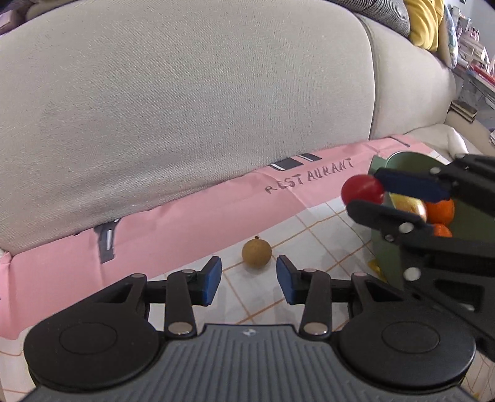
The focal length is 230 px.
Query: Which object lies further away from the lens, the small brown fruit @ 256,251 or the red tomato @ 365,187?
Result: The small brown fruit
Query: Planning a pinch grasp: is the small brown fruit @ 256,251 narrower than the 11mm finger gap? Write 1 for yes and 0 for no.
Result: 0
